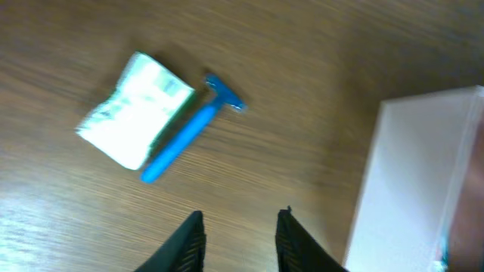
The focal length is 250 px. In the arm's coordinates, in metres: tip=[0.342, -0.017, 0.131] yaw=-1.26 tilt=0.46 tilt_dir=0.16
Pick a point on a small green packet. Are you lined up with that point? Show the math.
Small green packet: pixel (122, 127)
Going straight down, the gripper lands at: (230, 170)
Offset right in the image ≈ -0.088 m
Offset up in the image ≈ 0.040 m
Image right, in the arm's axes = (cos(yaw), sin(yaw)) = (cos(-1.26), sin(-1.26)) = (0.306, -0.952)
Image up, in the arm's axes = (-sin(yaw), cos(yaw)) = (0.952, 0.306)
Move = offset right * image right + offset up * image up = -0.088 * (0.306, -0.952) + 0.040 * (0.952, 0.306) = (0.011, 0.096) m
New position = tip + move = (0.342, -0.017) + (0.011, 0.096) = (0.353, 0.079) m
Length of the move = sqrt(0.011^2 + 0.096^2) = 0.097 m
Lined up (within 0.02 m)? 0.097 >= 0.02, so no
